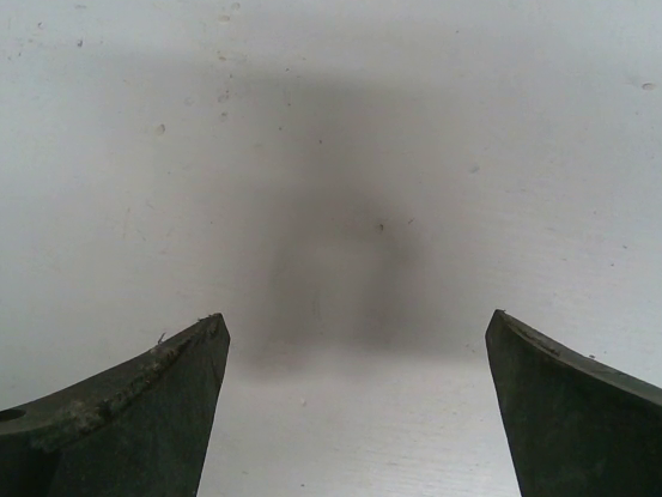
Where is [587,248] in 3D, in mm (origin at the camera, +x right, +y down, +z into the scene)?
(102, 0, 186)

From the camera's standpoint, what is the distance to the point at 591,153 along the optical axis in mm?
190

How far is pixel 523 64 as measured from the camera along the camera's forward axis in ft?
0.634

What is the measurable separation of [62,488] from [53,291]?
14.9 centimetres

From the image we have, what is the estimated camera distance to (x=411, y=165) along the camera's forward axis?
0.625ft

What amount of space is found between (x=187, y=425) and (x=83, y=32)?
0.175m

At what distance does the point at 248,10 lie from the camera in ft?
0.649

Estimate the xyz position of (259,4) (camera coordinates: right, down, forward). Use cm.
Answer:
(-3.0, -10.2, 19.8)

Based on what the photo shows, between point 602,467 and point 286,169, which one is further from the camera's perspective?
point 286,169

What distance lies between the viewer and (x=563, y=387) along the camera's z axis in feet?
0.325

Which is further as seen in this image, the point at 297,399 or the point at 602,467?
the point at 297,399

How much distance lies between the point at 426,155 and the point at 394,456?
0.395 feet

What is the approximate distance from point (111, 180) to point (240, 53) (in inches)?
2.94

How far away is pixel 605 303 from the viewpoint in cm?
18.4

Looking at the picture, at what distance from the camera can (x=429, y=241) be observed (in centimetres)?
18.8

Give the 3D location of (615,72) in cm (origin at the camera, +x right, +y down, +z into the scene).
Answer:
(11.6, -7.2, 19.2)

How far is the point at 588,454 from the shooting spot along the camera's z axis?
0.088 metres

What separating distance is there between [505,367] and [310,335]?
0.079m

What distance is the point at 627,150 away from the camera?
18.9 cm

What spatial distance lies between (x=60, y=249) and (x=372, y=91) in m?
0.144
